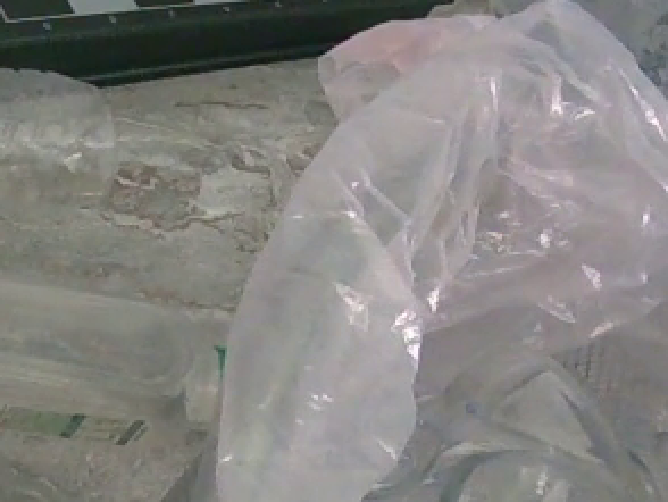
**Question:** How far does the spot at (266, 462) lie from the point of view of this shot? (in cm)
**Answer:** 9.2 centimeters.

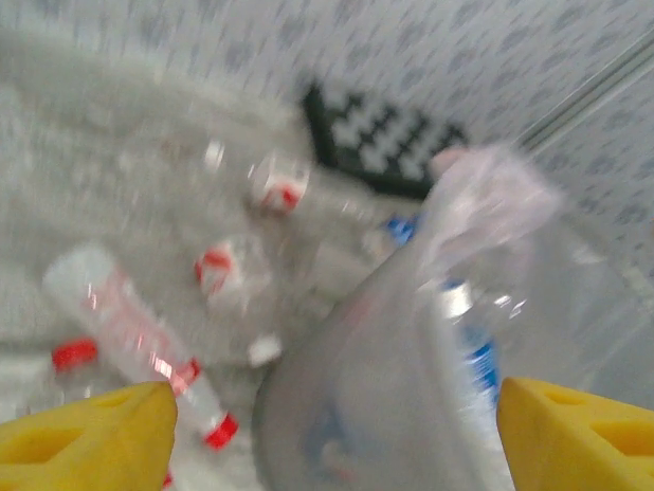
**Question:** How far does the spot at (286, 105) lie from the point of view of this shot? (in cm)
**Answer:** 66.2 centimeters.

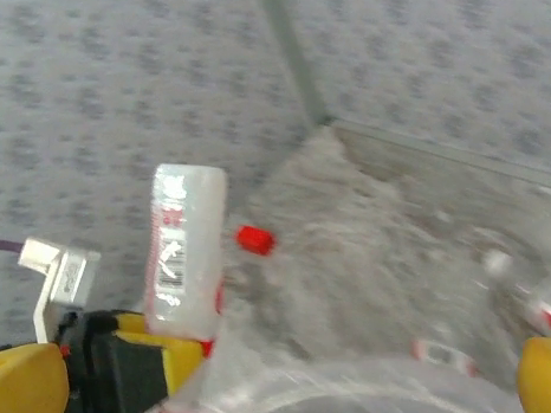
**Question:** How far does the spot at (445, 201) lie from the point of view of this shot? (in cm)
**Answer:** 66.3 centimeters.

